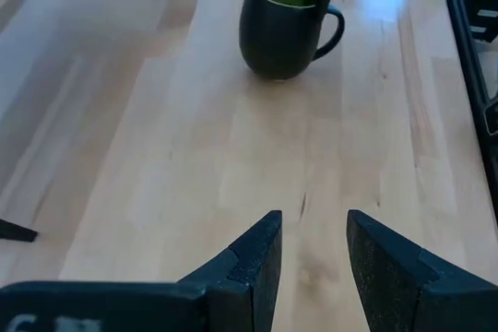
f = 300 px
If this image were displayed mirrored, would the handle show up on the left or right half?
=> left
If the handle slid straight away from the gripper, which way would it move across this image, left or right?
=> right
